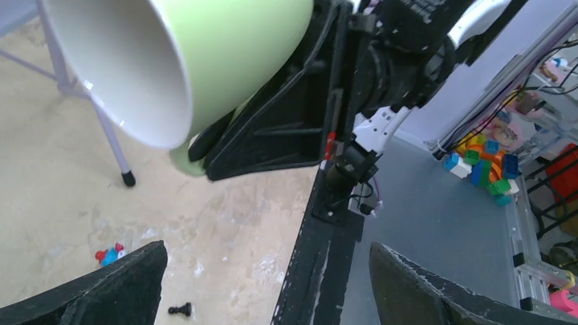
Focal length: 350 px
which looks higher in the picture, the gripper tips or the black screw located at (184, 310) the gripper tips
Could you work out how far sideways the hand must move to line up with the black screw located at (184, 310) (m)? 0.142 m left
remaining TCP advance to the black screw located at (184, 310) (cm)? 12.9 cm
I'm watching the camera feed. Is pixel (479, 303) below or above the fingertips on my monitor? below
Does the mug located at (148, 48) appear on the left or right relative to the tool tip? left
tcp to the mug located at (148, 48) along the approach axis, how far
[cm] 6.3 cm
